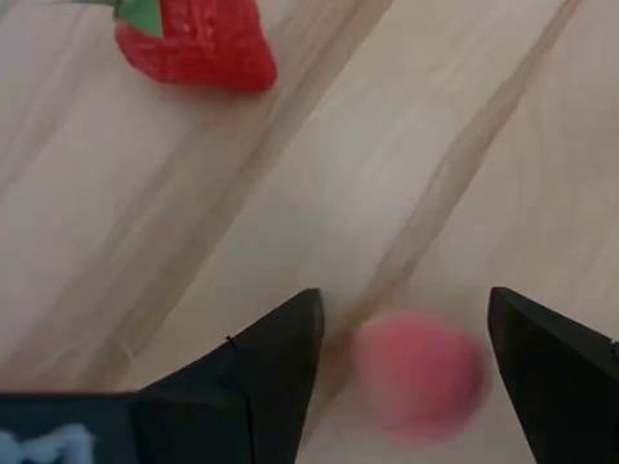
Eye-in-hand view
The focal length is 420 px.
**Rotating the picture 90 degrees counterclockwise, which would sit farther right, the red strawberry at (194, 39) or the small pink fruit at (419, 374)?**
the small pink fruit

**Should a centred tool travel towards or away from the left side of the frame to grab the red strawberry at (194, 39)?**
towards

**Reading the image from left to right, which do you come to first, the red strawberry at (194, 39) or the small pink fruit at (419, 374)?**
the red strawberry

